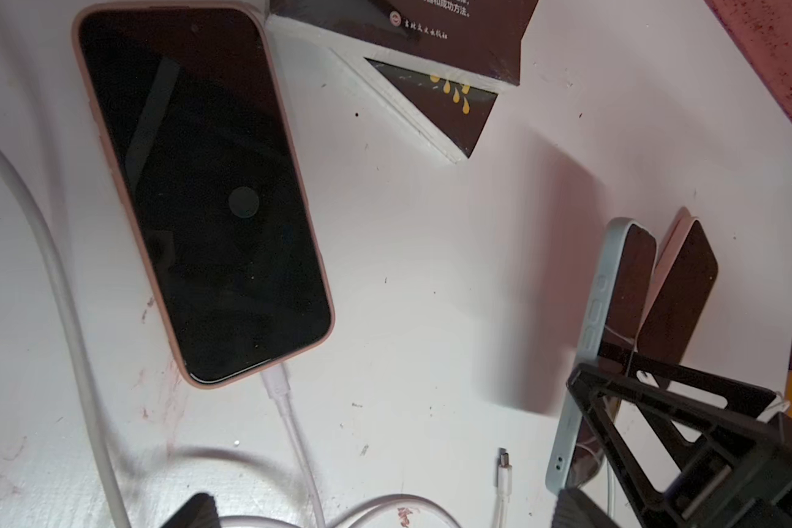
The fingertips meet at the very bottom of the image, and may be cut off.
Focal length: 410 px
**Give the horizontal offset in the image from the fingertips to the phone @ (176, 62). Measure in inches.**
I'd say 3.4 inches to the left.

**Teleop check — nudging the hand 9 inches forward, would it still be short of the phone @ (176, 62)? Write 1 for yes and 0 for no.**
0

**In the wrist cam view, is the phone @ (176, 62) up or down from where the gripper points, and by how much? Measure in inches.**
Moving 3.3 inches up aligns it.

